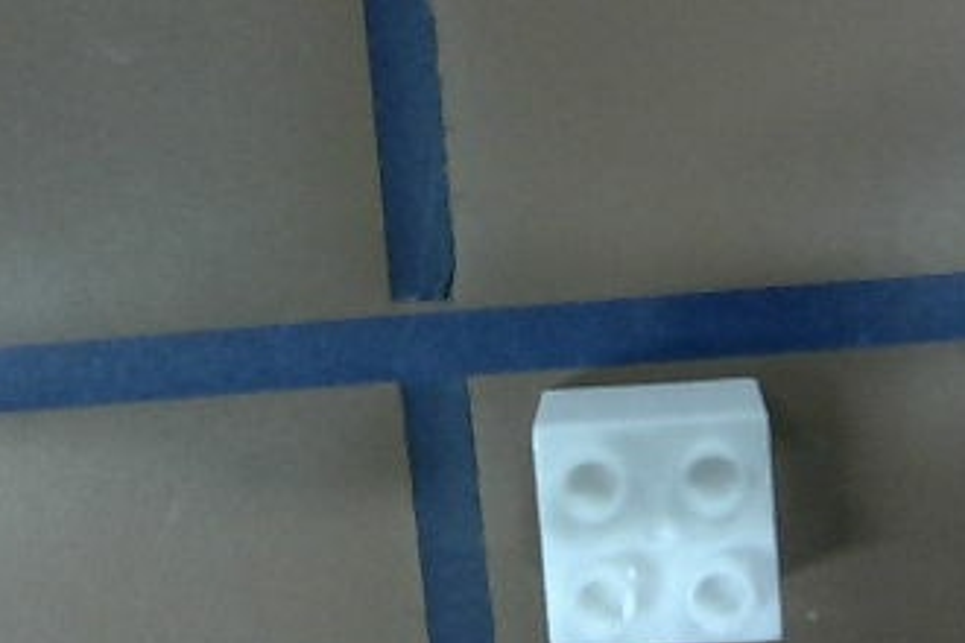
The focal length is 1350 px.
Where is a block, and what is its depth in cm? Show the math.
Pixel: (653, 474)
Endpoints: (540, 522), (774, 509)
Size in the image = √((774 - 540)² + (522 - 509)²) = 234 px
Physical size ≈ 3.2 cm
Distance from the camera = focal length × physical size / size in the image = 1350 × 3.2 / 234 = 18.5 cm
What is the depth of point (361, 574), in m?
0.206
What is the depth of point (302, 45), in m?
0.198
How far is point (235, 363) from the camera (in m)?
0.204
